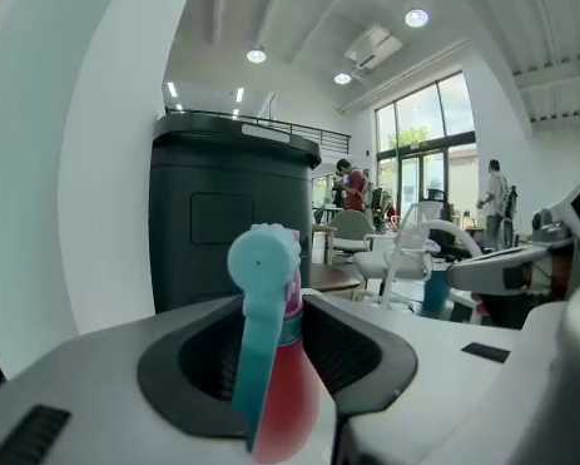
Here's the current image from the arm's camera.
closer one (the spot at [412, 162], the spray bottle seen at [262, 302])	the spray bottle seen at [262, 302]
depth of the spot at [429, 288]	5.3 ft
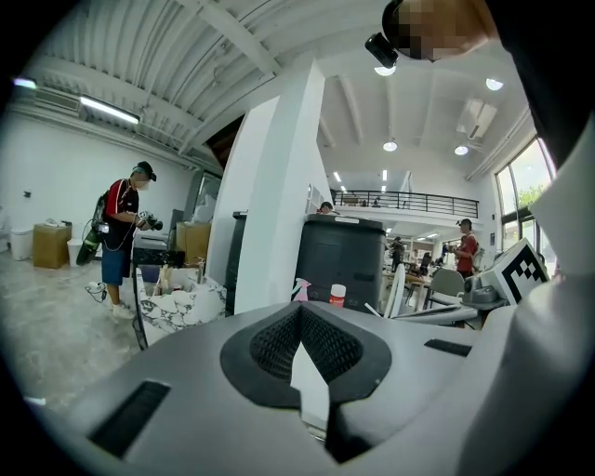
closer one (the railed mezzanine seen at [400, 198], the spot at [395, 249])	the spot at [395, 249]
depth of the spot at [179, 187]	9.0 ft
